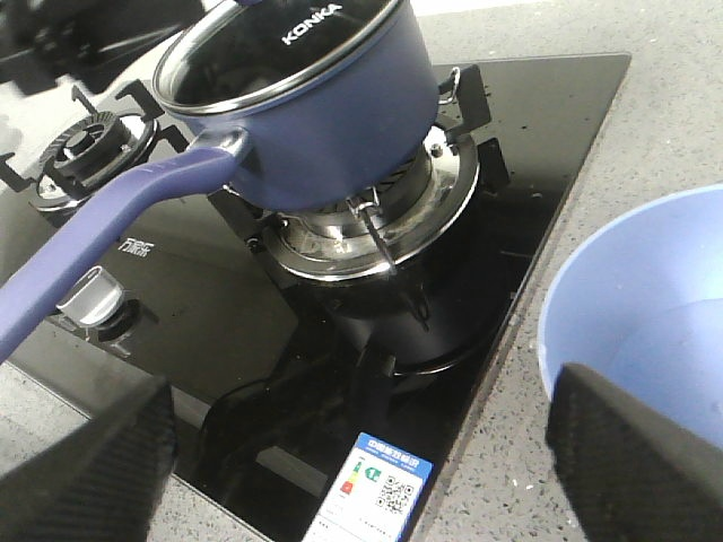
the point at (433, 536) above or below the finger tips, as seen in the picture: below
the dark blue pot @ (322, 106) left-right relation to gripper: left
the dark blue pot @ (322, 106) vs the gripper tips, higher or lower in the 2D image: higher
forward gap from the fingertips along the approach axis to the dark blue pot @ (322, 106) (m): 0.200
